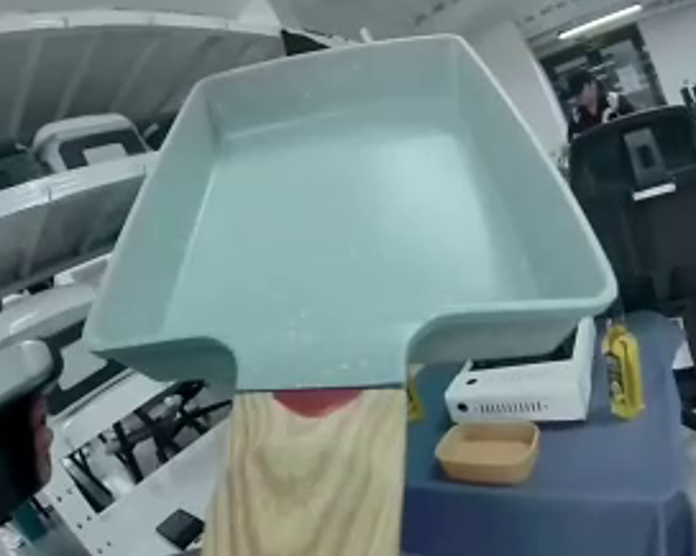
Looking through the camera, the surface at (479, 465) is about 21.8 inches away.
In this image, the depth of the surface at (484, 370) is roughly 30.6 inches.
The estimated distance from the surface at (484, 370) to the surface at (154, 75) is 53.0 inches.
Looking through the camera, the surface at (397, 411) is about 3.4 inches away.
